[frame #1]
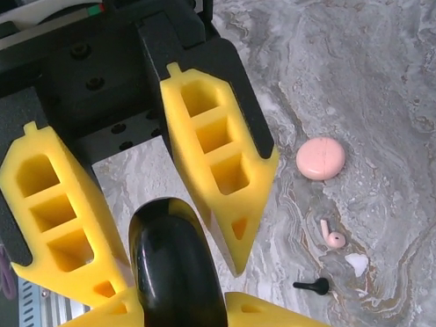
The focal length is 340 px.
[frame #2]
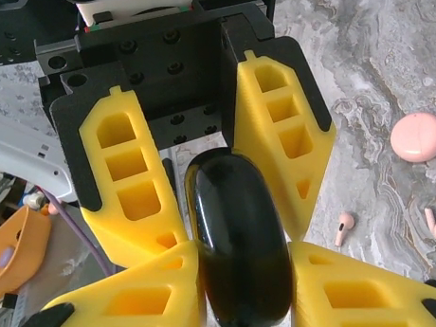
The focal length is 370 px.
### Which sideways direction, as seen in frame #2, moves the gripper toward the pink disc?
right

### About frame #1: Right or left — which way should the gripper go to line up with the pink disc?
right

